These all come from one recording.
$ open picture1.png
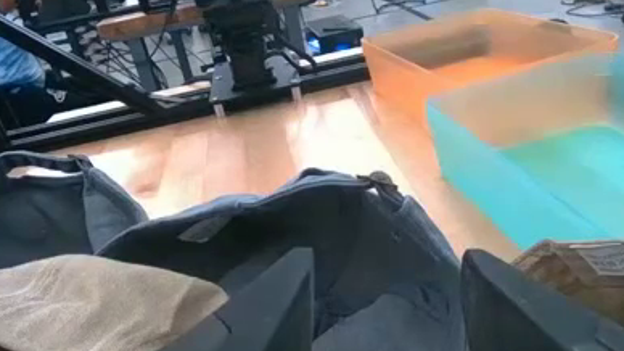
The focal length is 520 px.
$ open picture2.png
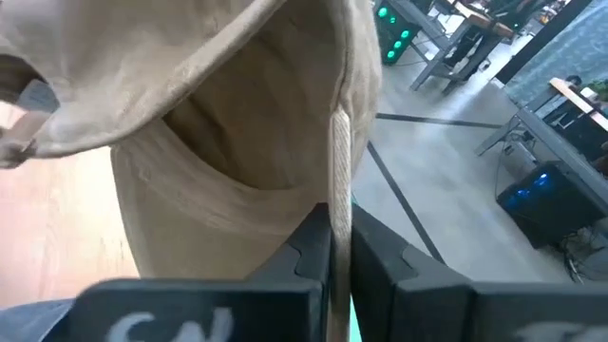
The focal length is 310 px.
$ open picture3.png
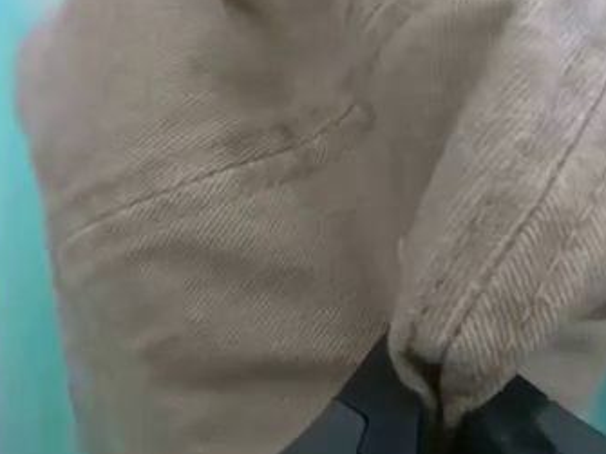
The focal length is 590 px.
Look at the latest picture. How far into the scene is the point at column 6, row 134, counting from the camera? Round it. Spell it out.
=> Nine inches
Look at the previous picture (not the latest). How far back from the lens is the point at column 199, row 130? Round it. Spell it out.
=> Six inches
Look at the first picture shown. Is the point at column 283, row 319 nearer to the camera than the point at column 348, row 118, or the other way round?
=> The point at column 283, row 319
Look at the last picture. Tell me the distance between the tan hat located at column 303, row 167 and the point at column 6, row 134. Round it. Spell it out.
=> Six inches
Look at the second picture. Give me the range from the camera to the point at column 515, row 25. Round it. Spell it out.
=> One hundred twenty-three inches
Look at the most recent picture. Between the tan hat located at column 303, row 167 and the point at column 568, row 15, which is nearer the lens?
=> The point at column 568, row 15
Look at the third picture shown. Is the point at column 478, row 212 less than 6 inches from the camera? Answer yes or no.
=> Yes
